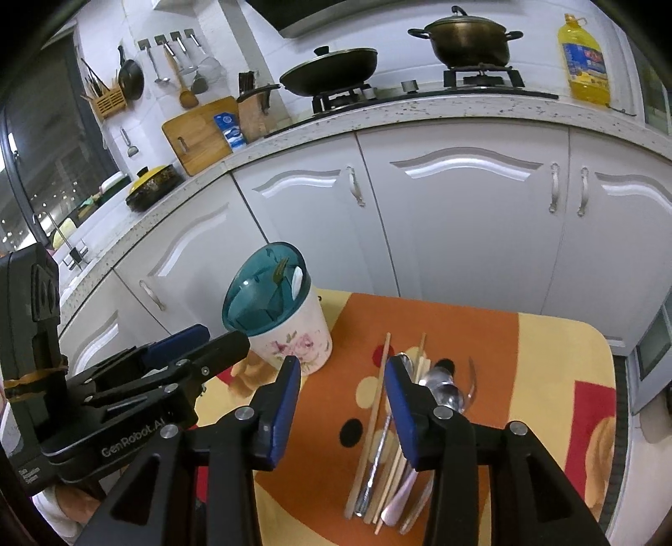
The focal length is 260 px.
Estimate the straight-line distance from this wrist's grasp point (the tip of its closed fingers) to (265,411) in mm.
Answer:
54

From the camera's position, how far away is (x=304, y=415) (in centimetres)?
30.0

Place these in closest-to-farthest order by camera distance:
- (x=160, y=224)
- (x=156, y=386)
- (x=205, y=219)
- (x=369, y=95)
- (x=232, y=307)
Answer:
(x=156, y=386), (x=232, y=307), (x=369, y=95), (x=160, y=224), (x=205, y=219)

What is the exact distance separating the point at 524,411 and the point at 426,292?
1.805ft

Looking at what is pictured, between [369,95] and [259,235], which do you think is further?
[259,235]

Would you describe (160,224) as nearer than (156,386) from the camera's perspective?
No

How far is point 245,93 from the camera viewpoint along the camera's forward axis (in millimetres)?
671

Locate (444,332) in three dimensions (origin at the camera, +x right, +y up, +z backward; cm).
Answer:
(14.0, -4.5, -31.8)

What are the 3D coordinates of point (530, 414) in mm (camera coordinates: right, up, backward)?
(207, -125, -202)

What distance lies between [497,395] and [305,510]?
0.246m

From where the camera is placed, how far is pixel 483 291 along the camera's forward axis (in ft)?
2.046

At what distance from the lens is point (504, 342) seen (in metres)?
0.273

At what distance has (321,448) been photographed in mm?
261

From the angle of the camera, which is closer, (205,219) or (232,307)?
(232,307)

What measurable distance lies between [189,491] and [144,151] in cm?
136.5

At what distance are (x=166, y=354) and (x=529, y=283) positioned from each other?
2.347 ft

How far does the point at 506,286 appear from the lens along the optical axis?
22.40 inches

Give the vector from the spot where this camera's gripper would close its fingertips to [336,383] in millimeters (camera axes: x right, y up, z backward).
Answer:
(-3, -73, -190)

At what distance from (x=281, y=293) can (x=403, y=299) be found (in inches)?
7.09

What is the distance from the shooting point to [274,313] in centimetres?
30.9

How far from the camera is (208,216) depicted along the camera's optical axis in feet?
2.257

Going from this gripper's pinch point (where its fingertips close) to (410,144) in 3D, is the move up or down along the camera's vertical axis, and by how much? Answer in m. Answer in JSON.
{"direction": "up", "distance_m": 0.348}

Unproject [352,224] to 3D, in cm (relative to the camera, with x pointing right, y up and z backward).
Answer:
(3.9, 19.9, -67.9)

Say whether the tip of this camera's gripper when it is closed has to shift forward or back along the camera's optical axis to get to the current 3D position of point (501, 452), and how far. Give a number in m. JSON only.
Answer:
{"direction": "back", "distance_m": 0.069}

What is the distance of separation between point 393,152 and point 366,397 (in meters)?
0.469

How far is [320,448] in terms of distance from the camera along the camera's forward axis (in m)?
0.262

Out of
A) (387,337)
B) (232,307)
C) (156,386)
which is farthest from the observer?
(387,337)
